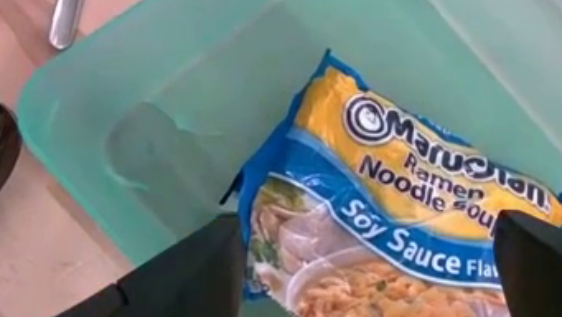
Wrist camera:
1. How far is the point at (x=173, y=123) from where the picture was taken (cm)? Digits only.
24.1
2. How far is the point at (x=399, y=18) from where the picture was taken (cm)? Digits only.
25.8
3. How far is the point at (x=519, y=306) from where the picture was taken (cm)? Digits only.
10.3
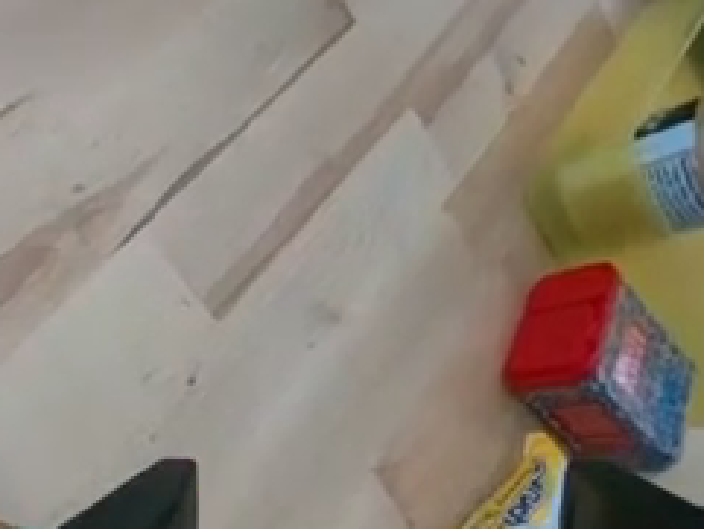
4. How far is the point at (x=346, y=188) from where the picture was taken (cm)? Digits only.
39.5
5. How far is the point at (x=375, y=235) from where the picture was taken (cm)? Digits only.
40.2
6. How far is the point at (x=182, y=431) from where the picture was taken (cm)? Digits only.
31.5
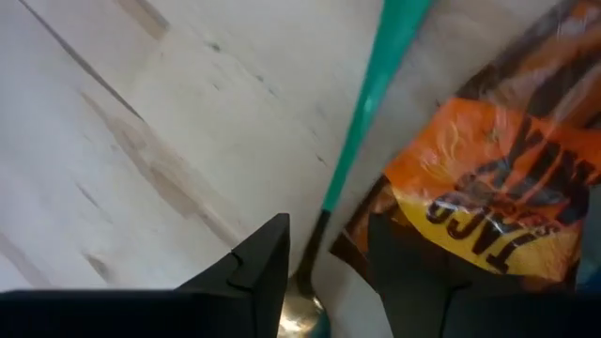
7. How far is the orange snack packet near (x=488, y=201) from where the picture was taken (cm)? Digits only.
9.8
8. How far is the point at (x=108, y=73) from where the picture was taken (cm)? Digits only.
14.9
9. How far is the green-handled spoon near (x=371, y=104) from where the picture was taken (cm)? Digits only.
11.9
